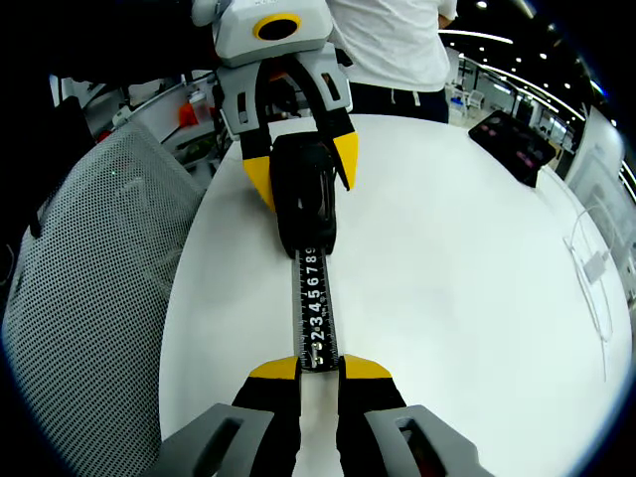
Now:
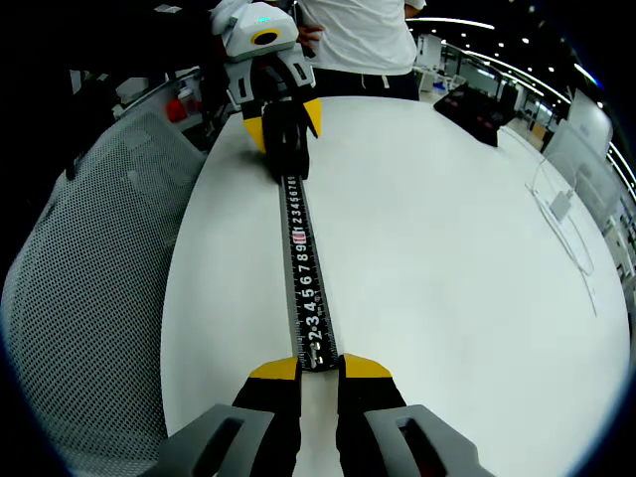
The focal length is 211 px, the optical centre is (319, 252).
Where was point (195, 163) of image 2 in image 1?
[191, 197]
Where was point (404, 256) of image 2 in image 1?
[447, 383]
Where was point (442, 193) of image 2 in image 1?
[496, 278]
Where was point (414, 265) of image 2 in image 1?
[455, 393]
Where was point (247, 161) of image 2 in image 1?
[253, 209]
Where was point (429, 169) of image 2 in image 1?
[482, 238]
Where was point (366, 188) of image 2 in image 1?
[410, 276]
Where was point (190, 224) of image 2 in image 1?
[179, 302]
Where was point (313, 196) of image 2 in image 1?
[341, 287]
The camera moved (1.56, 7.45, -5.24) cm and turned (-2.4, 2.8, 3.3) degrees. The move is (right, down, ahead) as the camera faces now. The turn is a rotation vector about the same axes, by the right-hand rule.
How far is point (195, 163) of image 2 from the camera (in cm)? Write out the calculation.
Match in image 1: (191, 197)
Lens distortion: too large to triangulate
Estimated depth ≈ 29.1 cm
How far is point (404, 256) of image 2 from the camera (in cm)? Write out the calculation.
Match in image 1: (447, 383)
Lens distortion: too large to triangulate
Estimated depth ≈ 16.1 cm
